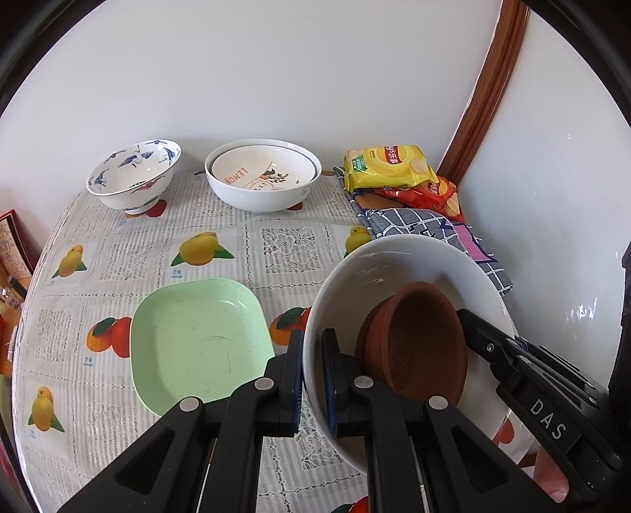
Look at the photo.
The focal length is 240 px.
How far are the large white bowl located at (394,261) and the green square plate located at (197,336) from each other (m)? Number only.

0.21

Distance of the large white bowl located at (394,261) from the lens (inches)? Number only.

5

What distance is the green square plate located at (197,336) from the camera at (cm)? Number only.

23

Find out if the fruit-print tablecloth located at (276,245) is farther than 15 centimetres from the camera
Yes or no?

Yes

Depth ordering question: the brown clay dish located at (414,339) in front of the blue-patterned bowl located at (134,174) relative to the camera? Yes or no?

Yes

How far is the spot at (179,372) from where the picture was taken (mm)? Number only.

204

